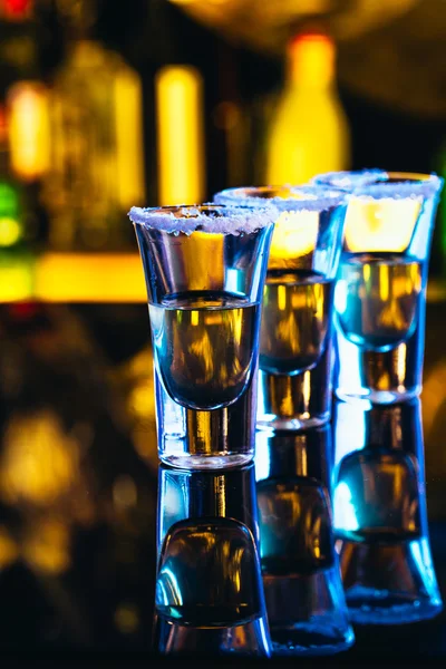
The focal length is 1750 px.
Q1. Before I pick it up, is the golden liquid at 204,347 wider than 0.05 metres?
A1. no

Q2. Could you tell me how far apart the salt rim on glass at 205,217 and the salt-rimmed shot glass at 205,326 really are?
A2. 0.037 metres

Q3. what depth is the salt-rimmed shot glass at 205,326 at
A3. 0.589 metres

Q4. For real, which is bigger: the salt rim on glass at 205,217 or the salt-rimmed shot glass at 205,326?
A4. the salt-rimmed shot glass

